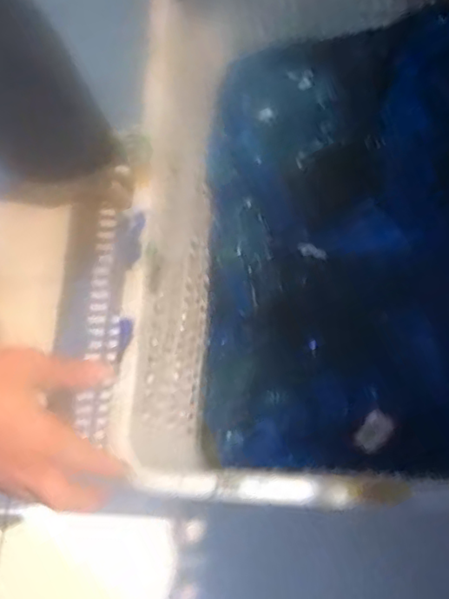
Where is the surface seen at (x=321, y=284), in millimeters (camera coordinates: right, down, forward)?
(119, -17, 753)

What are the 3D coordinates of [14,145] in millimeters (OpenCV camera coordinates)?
(-287, -211, 913)

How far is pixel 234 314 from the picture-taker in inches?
30.76

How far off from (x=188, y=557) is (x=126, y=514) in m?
0.100

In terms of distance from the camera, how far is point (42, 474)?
1.348ft

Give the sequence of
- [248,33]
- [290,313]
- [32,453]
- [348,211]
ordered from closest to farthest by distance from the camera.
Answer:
1. [32,453]
2. [348,211]
3. [290,313]
4. [248,33]

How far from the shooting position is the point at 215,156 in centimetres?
80.5

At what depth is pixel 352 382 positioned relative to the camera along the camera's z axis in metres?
0.735

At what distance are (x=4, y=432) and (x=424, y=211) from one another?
0.466 meters

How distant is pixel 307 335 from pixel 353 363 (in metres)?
0.065

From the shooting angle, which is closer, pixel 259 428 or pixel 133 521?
pixel 259 428

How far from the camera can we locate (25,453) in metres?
0.402

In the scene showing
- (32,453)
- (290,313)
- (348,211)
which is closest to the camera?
(32,453)

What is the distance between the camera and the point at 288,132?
0.758 m

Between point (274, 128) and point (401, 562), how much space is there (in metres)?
0.582

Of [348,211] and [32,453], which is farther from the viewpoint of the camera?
[348,211]

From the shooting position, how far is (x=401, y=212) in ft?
2.152

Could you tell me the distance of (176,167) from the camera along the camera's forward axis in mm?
707

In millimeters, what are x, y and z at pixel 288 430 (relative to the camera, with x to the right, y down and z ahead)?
(77, 156, 737)

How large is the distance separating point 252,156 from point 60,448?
47.2cm

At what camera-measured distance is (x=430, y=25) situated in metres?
0.723

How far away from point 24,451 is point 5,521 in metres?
0.532
